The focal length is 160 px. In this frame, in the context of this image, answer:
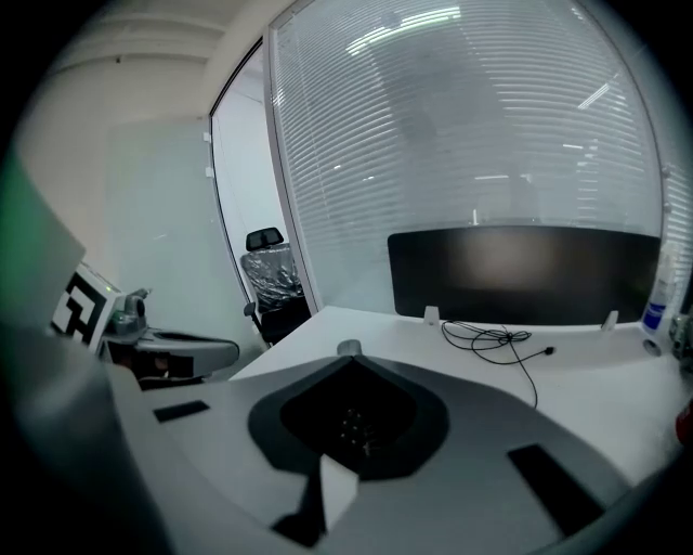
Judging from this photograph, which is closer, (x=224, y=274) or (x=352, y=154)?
(x=352, y=154)

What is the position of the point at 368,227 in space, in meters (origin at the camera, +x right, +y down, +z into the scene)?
(0.053, -0.145, 0.470)

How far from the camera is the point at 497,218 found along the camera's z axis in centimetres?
28.1

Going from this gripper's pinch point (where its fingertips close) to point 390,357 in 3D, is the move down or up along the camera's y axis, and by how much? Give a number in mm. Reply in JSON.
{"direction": "down", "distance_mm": 132}

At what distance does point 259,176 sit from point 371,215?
184.7cm

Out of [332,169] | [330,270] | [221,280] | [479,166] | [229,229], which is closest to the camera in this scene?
[479,166]

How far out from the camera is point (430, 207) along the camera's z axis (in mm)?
360

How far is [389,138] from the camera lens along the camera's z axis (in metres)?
0.346

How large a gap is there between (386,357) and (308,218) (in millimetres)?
533

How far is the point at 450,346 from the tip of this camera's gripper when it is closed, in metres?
0.341

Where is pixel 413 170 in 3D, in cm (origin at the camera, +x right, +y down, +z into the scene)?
(15.4, -26.1, 35.0)

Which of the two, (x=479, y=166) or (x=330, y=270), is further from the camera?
(x=330, y=270)

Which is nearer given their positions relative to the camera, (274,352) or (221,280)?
(274,352)

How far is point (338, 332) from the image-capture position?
0.477 meters

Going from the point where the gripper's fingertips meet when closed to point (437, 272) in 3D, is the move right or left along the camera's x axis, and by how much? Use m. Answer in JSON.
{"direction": "right", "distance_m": 0.216}

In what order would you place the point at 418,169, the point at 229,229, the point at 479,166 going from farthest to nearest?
the point at 229,229 → the point at 418,169 → the point at 479,166

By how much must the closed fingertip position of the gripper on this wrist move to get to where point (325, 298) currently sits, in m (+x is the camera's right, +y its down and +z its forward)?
(-0.102, 0.044, 0.581)

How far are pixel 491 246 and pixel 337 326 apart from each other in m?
0.464

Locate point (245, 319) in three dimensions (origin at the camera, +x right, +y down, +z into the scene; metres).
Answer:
(-0.943, 0.387, 1.286)

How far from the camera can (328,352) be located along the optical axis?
0.395 m

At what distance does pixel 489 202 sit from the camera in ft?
0.916

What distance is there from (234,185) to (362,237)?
5.656 ft

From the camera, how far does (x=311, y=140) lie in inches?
18.33

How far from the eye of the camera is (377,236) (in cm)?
46.5

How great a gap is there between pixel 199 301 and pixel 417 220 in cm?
150.2

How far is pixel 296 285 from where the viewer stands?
149.8 cm

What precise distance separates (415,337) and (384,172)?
439 mm
